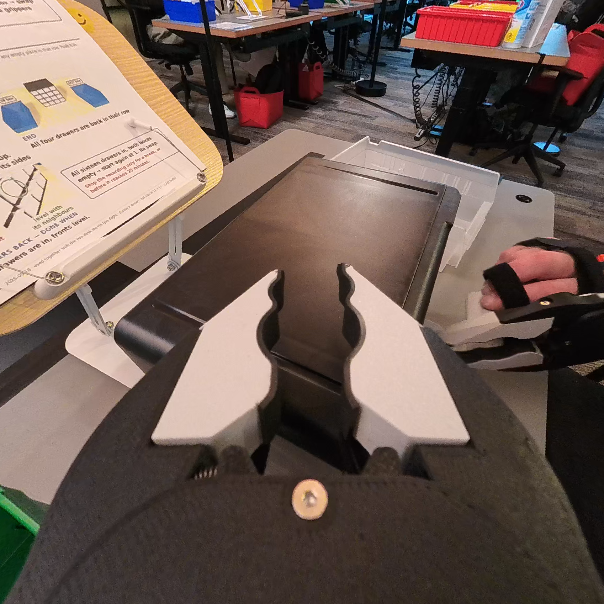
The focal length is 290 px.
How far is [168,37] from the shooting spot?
8.123 feet

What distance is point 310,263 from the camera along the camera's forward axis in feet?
0.652

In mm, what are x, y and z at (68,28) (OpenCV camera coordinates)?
(-244, -287, 309)

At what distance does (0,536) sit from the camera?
0.251 metres

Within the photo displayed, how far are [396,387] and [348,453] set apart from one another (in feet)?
0.226

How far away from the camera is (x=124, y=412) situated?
0.228 feet

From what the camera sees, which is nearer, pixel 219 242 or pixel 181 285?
pixel 181 285

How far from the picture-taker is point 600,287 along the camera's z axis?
238 millimetres

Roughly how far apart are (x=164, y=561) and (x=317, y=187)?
268 millimetres

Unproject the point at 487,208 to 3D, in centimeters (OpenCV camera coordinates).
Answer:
(34.3, -17.3, 51.6)

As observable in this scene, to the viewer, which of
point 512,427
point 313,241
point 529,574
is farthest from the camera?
point 313,241

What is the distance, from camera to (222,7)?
240.1 centimetres

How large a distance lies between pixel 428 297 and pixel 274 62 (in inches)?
127.19

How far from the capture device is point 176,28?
77.60 inches

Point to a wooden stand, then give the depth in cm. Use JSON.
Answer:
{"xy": [192, 138], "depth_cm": 38.0}

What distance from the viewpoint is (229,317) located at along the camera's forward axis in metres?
0.099

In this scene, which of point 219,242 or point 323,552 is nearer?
point 323,552

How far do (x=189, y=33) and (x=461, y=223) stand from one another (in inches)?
98.05

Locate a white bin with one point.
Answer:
[432, 173]
